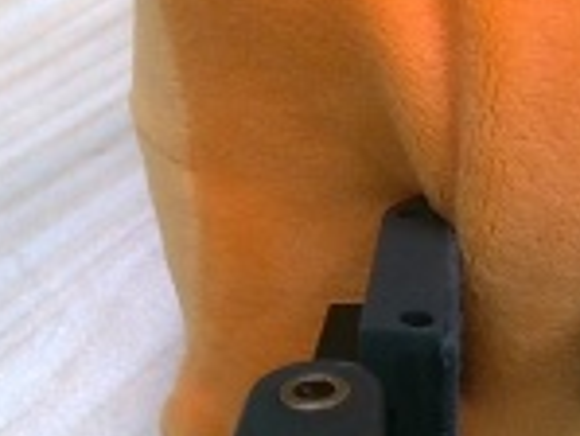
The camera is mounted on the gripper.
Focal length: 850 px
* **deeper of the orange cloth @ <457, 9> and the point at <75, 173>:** The point at <75, 173>.
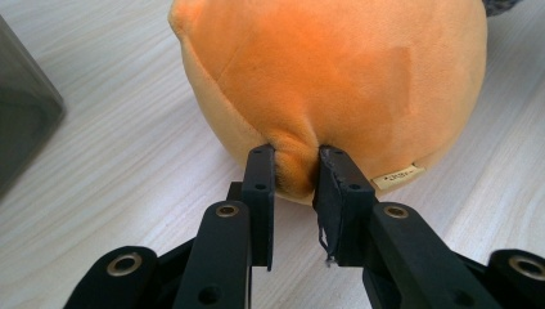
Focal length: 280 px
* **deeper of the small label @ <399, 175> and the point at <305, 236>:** The point at <305, 236>.
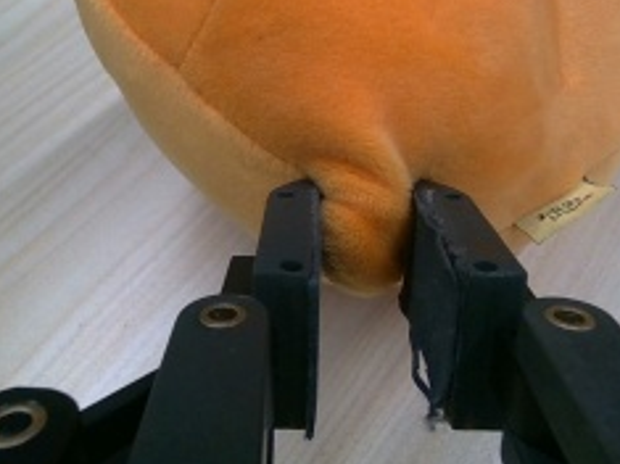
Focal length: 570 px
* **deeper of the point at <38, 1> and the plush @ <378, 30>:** The point at <38, 1>.
